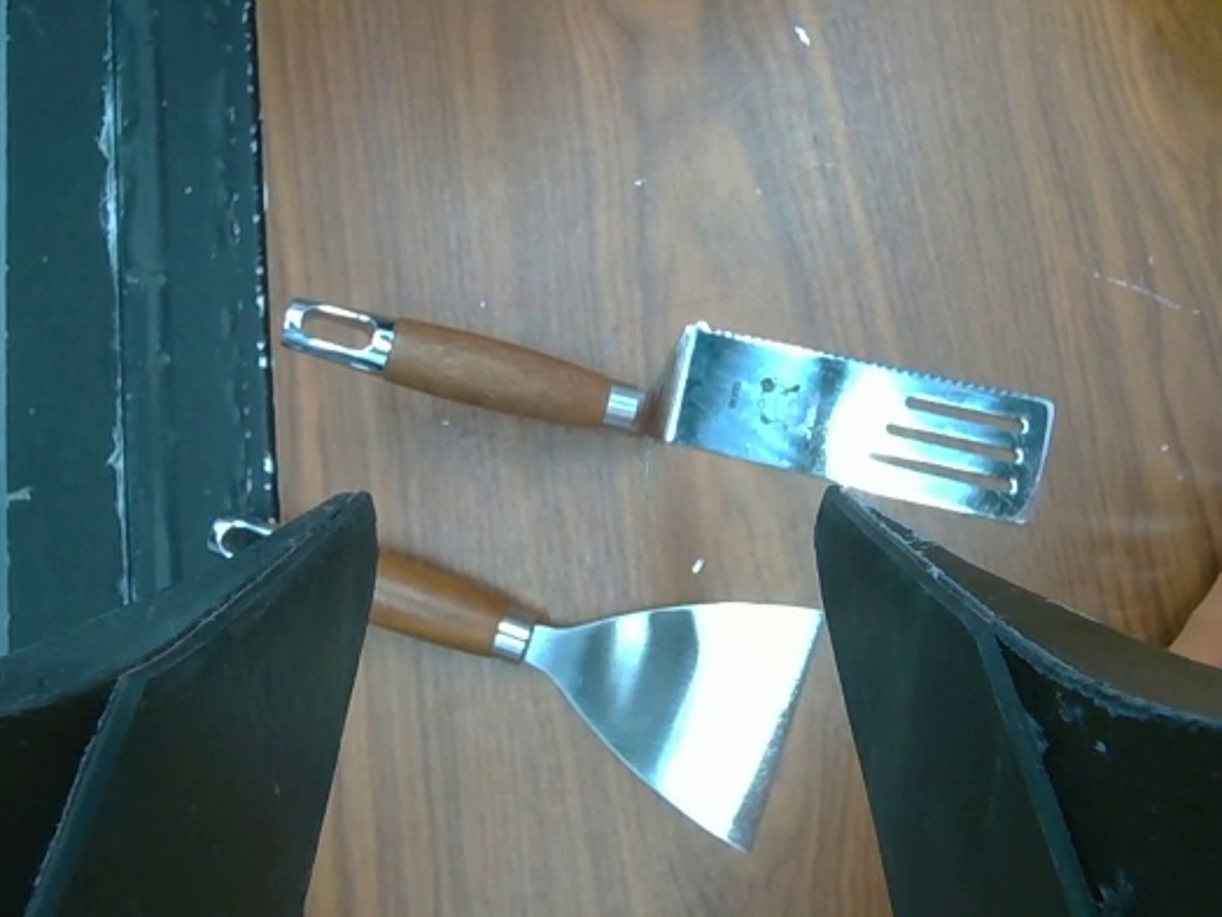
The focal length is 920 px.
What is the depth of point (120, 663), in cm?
7.9
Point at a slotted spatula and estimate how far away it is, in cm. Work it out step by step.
Location: (887, 432)
Edge pixels: (292, 302), (1040, 463)
Size in the image = sqrt((1040 - 292)**2 + (463 - 302)**2) = 765 px
Physical size ~ 27.0 cm
Distance = focal length * physical size / size in the image = 920 * 27.0 / 765 = 32.5 cm
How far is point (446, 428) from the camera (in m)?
0.358
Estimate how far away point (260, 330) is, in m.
0.370
